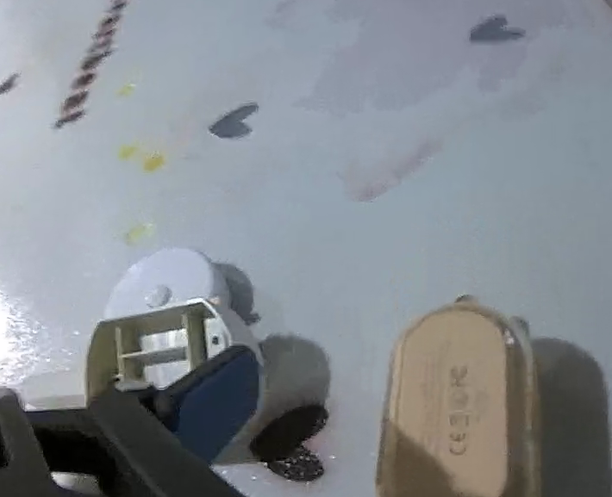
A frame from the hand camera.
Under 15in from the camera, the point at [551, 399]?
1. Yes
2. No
1
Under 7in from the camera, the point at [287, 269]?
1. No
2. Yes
1
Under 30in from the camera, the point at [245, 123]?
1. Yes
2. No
1
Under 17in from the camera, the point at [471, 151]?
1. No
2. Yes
2
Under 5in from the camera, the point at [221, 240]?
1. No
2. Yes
1
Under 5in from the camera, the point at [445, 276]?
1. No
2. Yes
1
